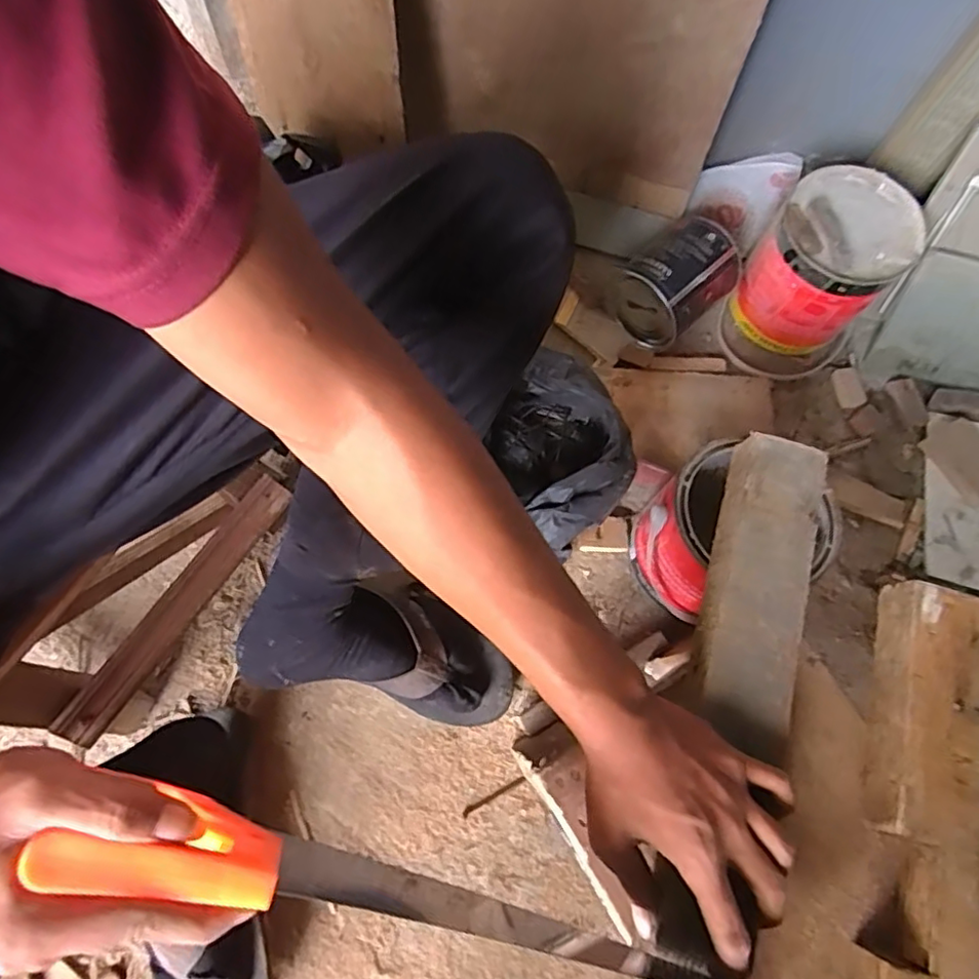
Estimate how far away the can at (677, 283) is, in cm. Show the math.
Opposite edges: (622, 327), (728, 230)
True span ≈ 17.5 cm
Span in the image = √((728 - 622)² + (327 - 230)²) = 144 px
Focal length ≈ 610 px
Distance = focal length × true span / span in the image = 610 × 17.5 / 144 = 74.1 cm
